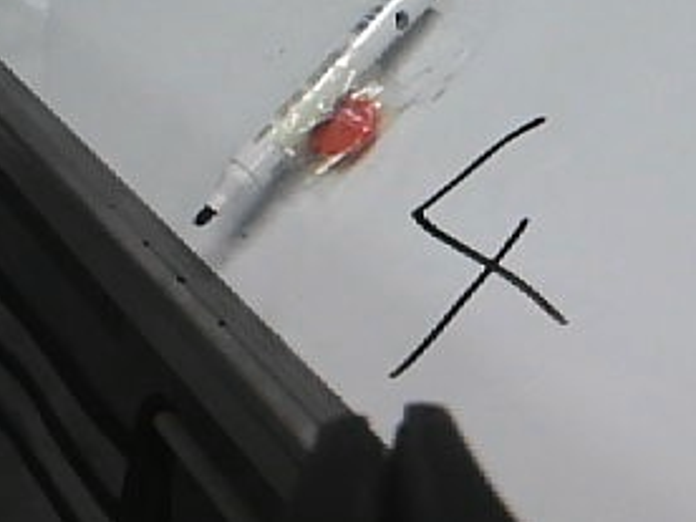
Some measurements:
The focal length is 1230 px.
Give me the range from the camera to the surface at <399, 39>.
47.1 centimeters
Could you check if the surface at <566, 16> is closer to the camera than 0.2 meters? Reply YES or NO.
NO
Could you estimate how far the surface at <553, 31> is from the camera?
43.0 centimeters
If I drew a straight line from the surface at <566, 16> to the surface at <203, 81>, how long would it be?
16.4 centimeters
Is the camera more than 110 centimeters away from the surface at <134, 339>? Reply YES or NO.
NO
